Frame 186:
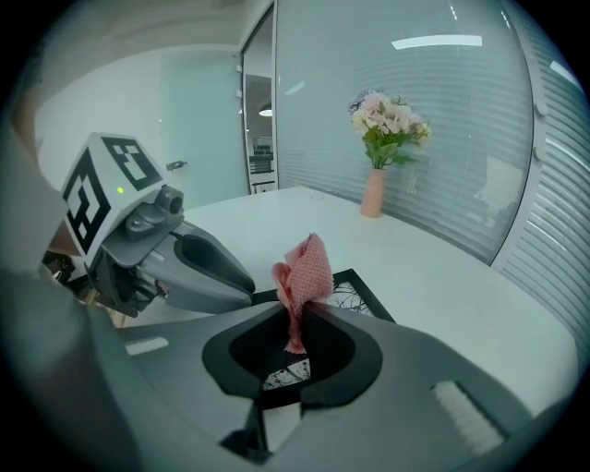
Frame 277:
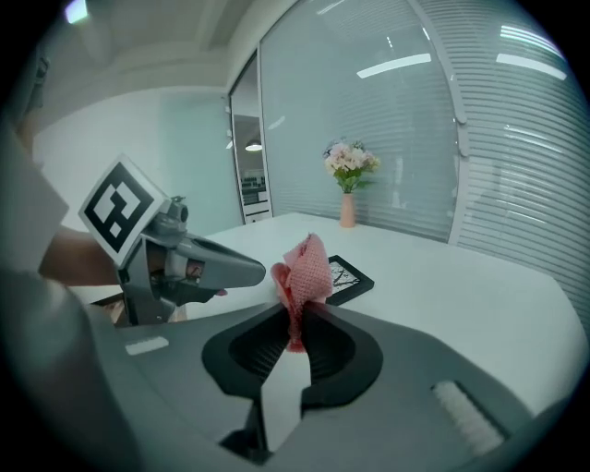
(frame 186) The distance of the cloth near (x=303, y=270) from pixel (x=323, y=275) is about 16mm.
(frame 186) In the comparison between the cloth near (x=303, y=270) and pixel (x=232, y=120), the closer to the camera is the cloth near (x=303, y=270).
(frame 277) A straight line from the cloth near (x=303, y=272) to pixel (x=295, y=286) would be 13mm long.
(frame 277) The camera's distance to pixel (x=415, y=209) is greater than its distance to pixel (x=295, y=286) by 269mm.
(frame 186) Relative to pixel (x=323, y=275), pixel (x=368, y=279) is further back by 76mm.
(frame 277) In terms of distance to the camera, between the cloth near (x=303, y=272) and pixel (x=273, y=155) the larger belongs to pixel (x=273, y=155).
